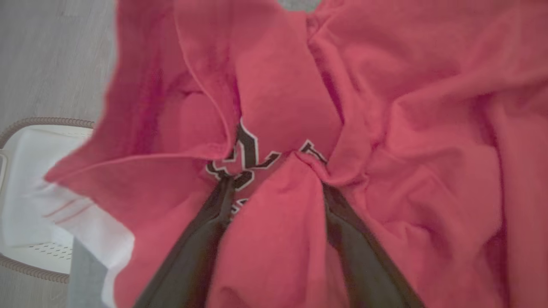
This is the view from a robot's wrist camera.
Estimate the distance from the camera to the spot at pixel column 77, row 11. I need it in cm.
52.2 centimetres.
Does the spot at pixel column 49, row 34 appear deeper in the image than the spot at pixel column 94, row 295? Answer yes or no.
Yes.
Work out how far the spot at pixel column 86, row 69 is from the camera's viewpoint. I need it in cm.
51.0 centimetres.
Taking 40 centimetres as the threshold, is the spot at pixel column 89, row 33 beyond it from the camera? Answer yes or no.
Yes.
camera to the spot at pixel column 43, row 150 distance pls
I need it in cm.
36.2 centimetres.
